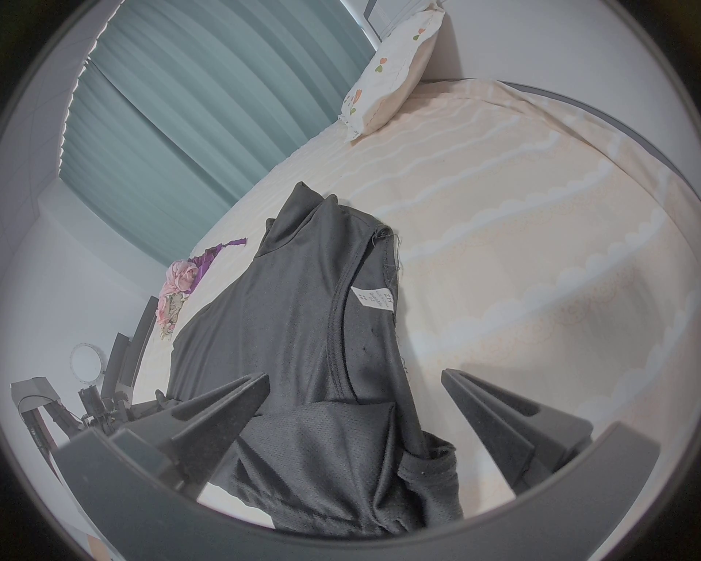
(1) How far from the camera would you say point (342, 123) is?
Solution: 70.8 centimeters
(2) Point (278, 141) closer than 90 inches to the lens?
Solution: yes
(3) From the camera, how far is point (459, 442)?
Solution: 7.4 centimeters
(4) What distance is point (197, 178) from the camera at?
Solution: 121.6 centimeters
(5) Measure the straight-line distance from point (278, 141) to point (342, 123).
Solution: 73.5 centimeters
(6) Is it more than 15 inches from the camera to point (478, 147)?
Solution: no
